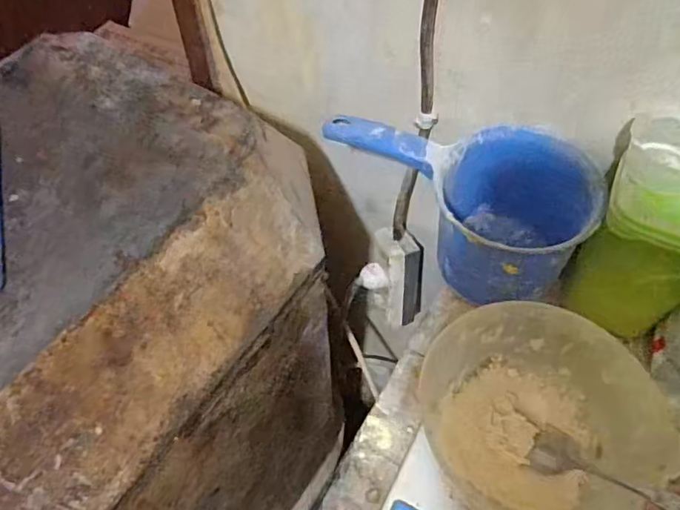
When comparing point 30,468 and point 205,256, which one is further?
point 205,256

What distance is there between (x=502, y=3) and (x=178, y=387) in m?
0.392

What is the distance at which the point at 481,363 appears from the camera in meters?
0.473

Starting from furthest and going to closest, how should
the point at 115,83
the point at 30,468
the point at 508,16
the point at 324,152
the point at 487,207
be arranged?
the point at 324,152, the point at 487,207, the point at 115,83, the point at 508,16, the point at 30,468

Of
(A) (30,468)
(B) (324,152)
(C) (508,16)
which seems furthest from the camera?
(B) (324,152)

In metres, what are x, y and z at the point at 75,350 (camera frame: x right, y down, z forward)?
(-0.177, 0.064, 0.374)

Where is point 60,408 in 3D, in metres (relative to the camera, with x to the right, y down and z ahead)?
(-0.183, 0.101, 0.367)

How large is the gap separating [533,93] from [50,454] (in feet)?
1.526

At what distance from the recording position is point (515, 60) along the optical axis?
0.478m

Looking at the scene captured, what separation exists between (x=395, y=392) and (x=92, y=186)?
1.008 ft

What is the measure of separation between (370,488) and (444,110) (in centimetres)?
35.1

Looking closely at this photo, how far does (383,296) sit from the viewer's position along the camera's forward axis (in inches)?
28.80

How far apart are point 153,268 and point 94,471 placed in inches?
5.65

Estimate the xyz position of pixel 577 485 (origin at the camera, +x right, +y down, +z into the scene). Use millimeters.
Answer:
(175, 170, 412)

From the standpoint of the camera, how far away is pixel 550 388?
0.456 meters

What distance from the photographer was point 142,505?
0.431m

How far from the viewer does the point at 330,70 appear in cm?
59.0

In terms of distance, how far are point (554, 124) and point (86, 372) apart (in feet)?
1.398

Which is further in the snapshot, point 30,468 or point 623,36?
point 623,36

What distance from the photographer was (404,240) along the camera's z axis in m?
0.703

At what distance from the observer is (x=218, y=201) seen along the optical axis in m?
0.440

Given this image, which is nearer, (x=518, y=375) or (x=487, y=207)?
(x=518, y=375)

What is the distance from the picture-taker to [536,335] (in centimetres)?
47.4
